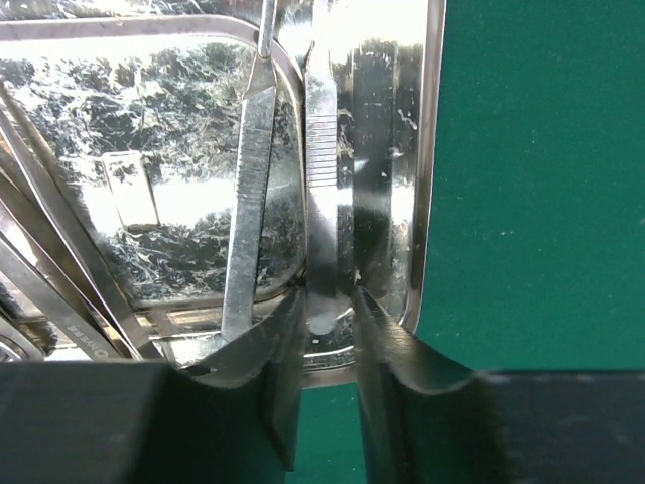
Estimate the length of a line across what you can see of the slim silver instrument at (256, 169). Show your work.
Physical size ≈ 1.0 cm
Edges: (235, 168), (268, 171)
Size in pixels = √((268 - 235)² + (171 - 168)²) = 33 px
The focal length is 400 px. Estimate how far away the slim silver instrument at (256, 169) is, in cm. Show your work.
Distance = focal length · physical size / size in pixels = 400 · 1.0 / 33 = 12.1 cm
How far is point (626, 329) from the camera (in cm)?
17.6
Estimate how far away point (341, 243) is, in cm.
13.9
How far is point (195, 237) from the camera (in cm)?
13.3
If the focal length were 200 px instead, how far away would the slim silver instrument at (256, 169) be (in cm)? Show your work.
Distance = focal length · physical size / size in pixels = 200 · 1.0 / 33 = 6.1 cm
